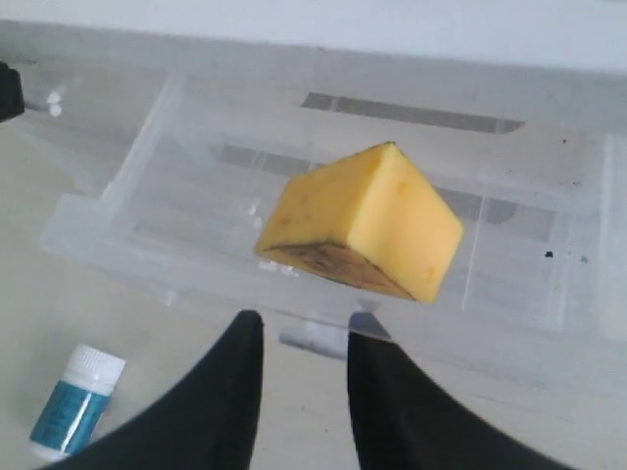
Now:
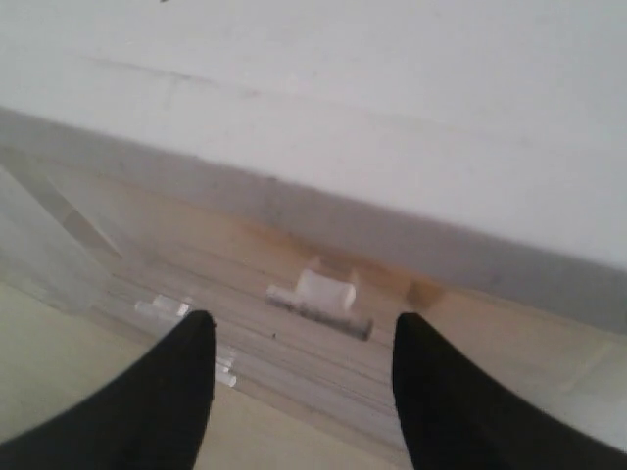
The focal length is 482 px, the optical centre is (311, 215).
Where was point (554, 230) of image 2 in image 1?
[537, 57]
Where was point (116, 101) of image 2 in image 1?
[224, 21]
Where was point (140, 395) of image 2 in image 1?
on the gripper
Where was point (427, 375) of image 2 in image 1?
on the gripper
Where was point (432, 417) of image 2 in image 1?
on the gripper
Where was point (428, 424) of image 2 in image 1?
on the gripper
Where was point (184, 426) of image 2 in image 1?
on the gripper
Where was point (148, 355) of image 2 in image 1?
on the gripper
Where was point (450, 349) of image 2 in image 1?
on the gripper
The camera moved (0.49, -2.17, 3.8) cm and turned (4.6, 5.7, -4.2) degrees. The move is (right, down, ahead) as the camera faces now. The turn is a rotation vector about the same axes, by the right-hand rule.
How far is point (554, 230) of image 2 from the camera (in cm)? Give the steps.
In image 1: (537, 57)
Lens distortion: small
Without the rotation = (537, 57) rotated by (-4.6, -5.7, 4.2) degrees = (486, 118)
Shift in y = 118 - 230 = -112 px
Pixels from centre = 118 - 215 = -97 px
Depth = (focal length × move down - pixels from centre × move ahead) / shift = (482 × (-2.17) - (-97) × 3.8) / (-112) = (-1045.94 - (-368.6)) / (-112) = -677.34 / (-112) = 6.0 cm
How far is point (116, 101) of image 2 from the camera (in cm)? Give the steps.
In image 1: (224, 21)
Lens distortion: small
Without the rotation = (224, 21) rotated by (-4.6, -5.7, 4.2) degrees = (190, 54)
Shift in x = 190 - 116 = 74 px
Pixels from centre = 190 - 311 = -121 px
Depth = (focal length × move right - pixels from centre × move ahead) / shift = (482 × 0.49 - (-121) × 3.8) / 74 = (236.18 - (-459.8)) / 74 = 695.98 / 74 = 9.4 cm
